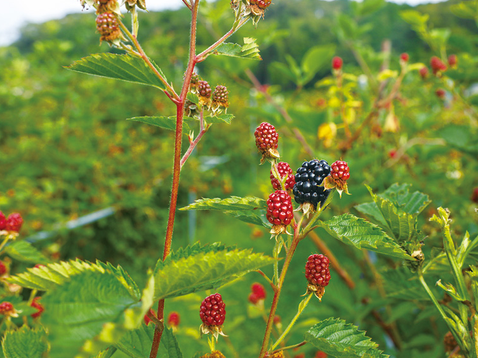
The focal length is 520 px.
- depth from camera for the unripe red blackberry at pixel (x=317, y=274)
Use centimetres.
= 26
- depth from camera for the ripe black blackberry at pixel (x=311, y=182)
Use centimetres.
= 27
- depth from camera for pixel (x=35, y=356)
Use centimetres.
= 30
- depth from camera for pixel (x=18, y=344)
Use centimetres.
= 31
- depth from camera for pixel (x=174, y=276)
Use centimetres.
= 21
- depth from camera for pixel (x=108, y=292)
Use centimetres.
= 21
